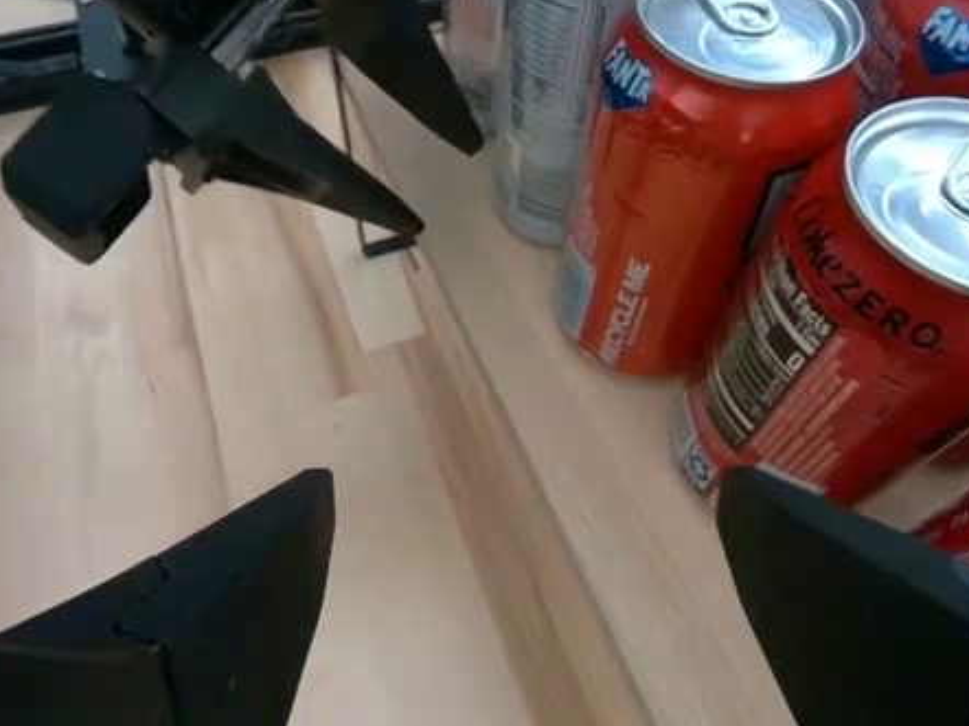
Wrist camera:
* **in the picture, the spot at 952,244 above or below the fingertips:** above
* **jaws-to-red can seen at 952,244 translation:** right: 8.0 cm / up: 3.1 cm / forward: 3.8 cm
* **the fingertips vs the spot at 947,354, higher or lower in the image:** lower
